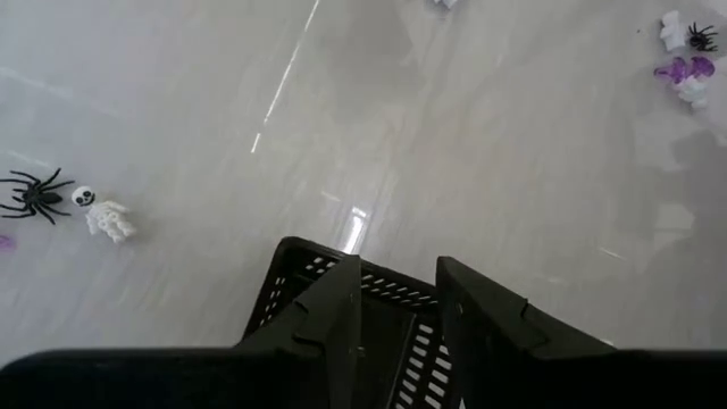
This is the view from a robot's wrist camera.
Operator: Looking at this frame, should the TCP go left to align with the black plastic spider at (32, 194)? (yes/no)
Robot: yes
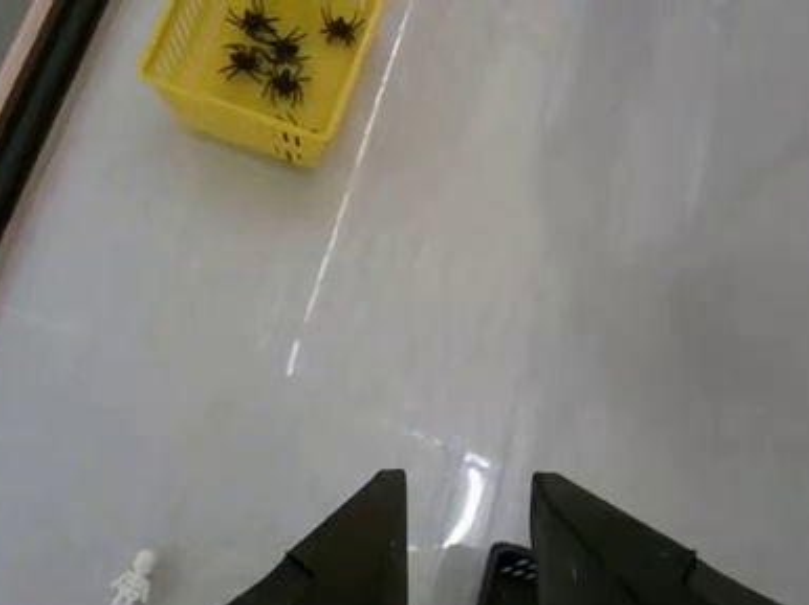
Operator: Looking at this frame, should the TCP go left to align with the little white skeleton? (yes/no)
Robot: yes
